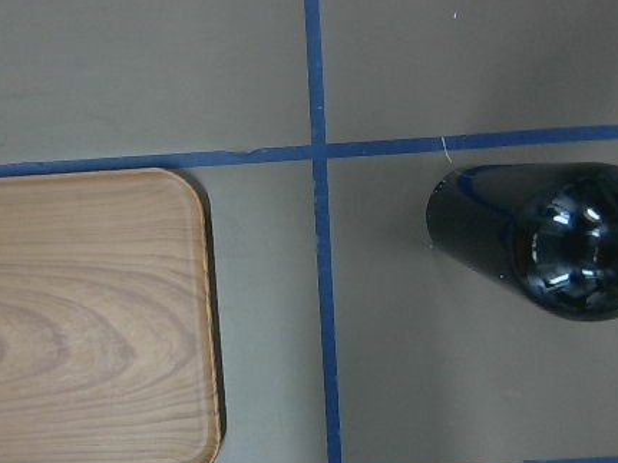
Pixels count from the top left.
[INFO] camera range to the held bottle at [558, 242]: 11.4 inches
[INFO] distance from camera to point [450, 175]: 18.0 inches
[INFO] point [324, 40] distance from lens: 17.9 inches
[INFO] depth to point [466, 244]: 14.8 inches
